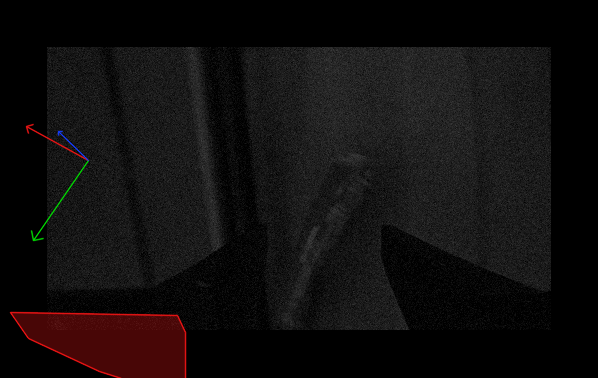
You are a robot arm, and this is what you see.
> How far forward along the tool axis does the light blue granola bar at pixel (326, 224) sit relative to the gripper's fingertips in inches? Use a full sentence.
Depth-wise, along the approach, the light blue granola bar at pixel (326, 224) lies in front of the fingers by 1.1 in.
